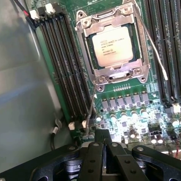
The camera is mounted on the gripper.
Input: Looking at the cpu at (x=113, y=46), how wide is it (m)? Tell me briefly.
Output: Approximately 0.043 m.
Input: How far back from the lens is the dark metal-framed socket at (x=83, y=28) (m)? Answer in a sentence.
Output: The dark metal-framed socket at (x=83, y=28) sits about 0.175 m away.
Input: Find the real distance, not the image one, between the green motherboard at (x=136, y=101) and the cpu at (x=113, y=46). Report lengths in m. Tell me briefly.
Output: 0.075 m
